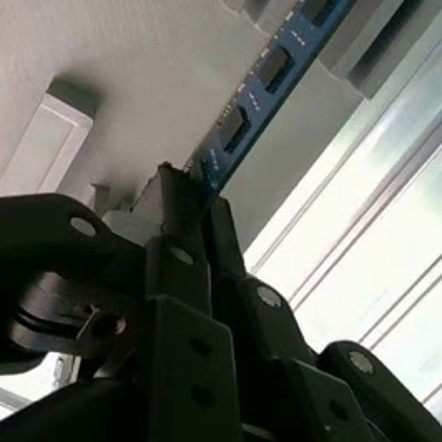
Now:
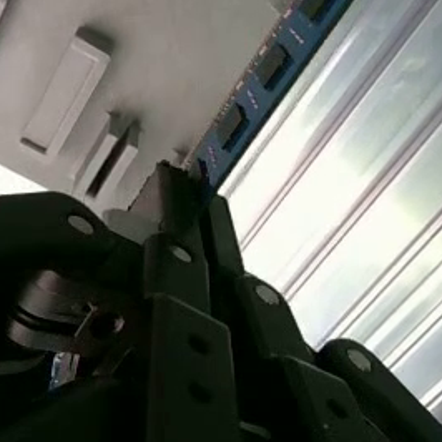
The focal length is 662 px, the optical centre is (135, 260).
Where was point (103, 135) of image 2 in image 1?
hidden
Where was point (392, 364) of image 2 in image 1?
out of view
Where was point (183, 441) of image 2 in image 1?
on the gripper
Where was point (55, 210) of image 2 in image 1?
on the gripper
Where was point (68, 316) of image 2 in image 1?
moved
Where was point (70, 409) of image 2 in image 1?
on the gripper
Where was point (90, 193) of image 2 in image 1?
hidden
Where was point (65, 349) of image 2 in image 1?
moved
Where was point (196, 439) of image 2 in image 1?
on the gripper
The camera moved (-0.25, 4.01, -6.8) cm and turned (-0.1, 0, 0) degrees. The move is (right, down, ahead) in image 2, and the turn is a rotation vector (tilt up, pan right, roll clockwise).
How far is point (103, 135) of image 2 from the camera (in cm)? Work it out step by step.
In image 1: hidden, so can't triangulate
Estimated depth ≈ 28.7 cm
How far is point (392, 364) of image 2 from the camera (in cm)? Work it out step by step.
In image 1: out of view, so can't triangulate
Estimated depth ≈ 37.8 cm
